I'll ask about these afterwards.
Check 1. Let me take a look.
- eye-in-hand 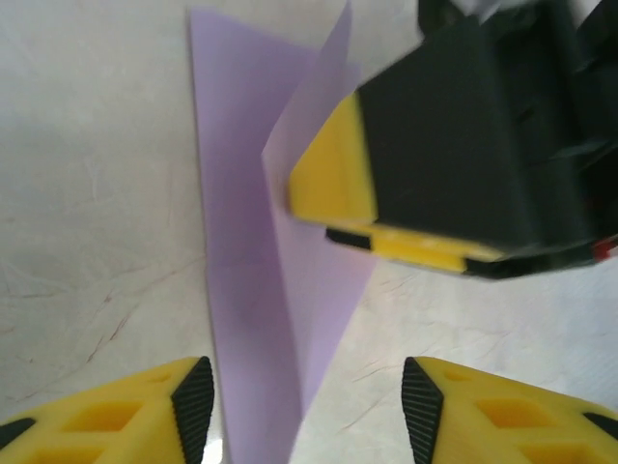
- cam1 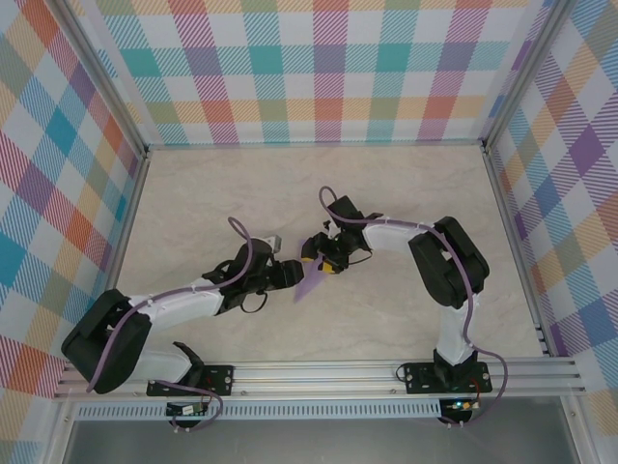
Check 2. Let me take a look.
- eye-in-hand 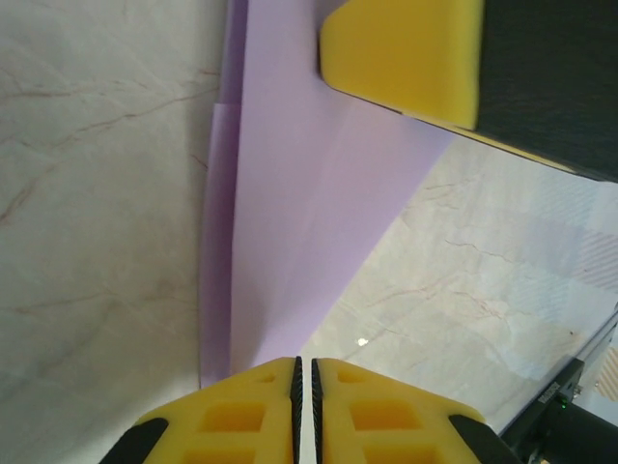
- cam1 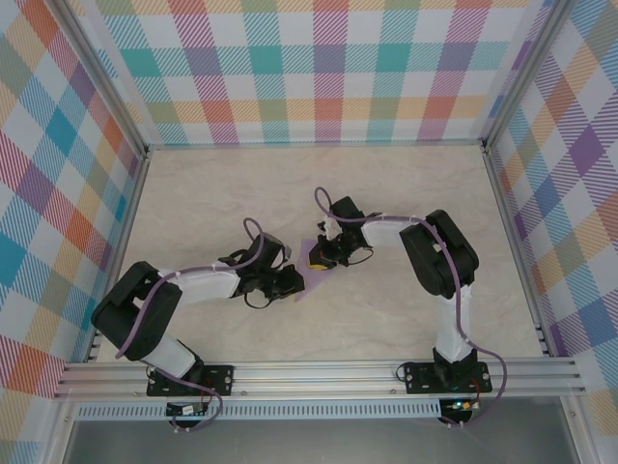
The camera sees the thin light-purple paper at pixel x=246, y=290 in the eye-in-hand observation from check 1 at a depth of 15.1cm.
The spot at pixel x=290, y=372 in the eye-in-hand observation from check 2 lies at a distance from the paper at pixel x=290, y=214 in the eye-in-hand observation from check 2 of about 4.2cm.
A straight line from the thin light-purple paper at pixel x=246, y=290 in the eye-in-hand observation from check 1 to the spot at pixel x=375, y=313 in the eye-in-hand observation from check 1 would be 7.3cm long.
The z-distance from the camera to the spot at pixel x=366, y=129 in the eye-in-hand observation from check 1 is 9.6cm.
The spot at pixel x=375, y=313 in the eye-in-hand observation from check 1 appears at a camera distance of 19.1cm.
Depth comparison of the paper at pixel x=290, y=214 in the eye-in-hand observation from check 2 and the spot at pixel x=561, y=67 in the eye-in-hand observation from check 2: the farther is the paper at pixel x=290, y=214 in the eye-in-hand observation from check 2.
